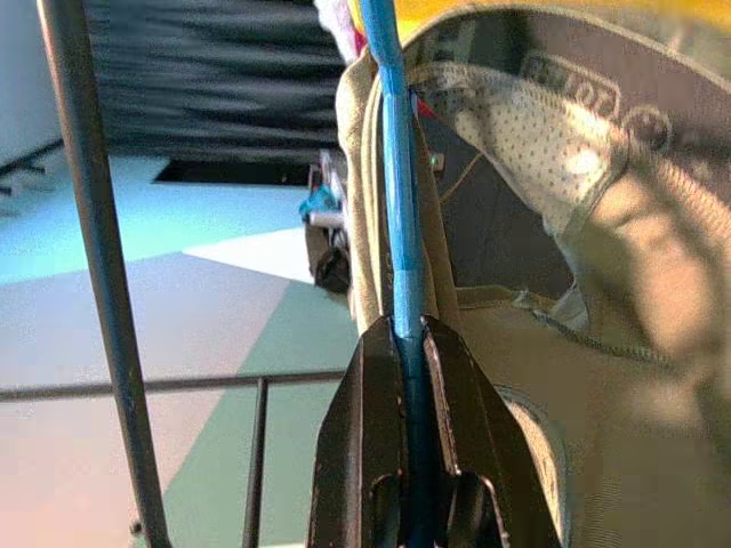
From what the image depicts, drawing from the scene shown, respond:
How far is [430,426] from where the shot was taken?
3.00 inches

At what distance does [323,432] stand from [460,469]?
0.022m

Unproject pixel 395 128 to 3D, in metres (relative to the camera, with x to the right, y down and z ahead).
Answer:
(0.007, -0.032, 0.105)

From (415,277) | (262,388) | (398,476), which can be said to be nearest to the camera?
(398,476)

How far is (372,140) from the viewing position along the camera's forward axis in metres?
0.125

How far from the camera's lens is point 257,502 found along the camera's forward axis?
0.663m

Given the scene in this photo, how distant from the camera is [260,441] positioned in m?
0.747

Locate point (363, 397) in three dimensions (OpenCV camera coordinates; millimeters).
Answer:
(0, 20, 73)

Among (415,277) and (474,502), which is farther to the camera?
(415,277)

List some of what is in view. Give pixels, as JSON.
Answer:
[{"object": "light blue plastic hanger", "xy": [394, 171]}]

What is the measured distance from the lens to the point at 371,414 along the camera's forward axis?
0.070 meters

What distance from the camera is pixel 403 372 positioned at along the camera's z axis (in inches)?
3.28

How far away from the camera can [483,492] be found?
6.3 cm

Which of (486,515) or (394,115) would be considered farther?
(394,115)

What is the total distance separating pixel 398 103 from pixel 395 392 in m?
0.067

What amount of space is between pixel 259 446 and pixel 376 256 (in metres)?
0.701

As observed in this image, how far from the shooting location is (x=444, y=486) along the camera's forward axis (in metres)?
0.066
